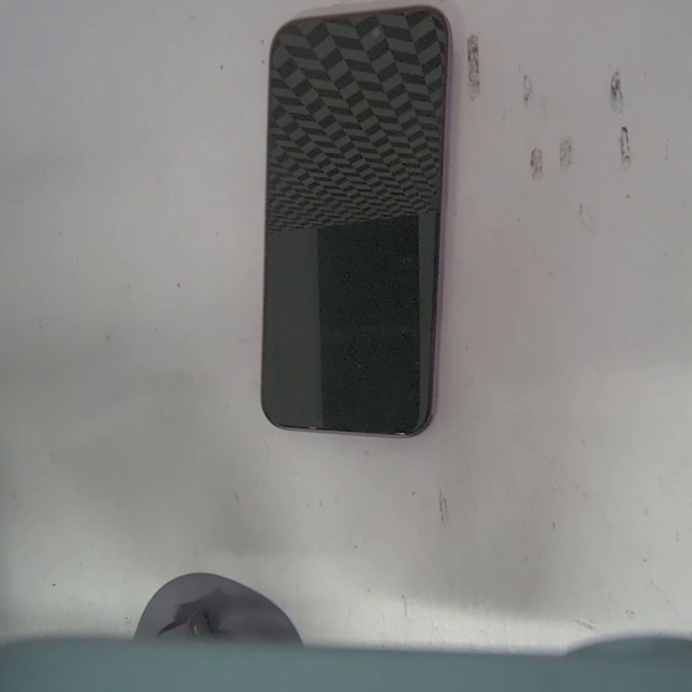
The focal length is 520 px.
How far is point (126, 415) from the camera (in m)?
0.233
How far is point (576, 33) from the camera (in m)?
0.192
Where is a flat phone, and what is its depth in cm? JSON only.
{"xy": [353, 218], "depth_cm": 20.2}
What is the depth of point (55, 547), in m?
0.241
